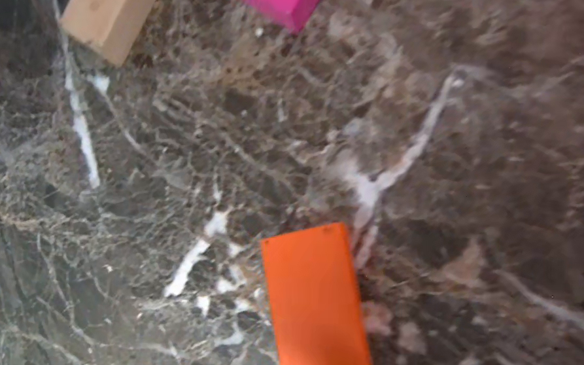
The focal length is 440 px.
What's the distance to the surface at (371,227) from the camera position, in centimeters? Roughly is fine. 16 cm
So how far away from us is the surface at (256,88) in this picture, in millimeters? 176 mm
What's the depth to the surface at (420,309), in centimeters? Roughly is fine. 15 cm
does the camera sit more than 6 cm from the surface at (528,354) Yes
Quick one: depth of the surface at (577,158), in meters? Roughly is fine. 0.14 m
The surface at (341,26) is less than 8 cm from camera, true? No
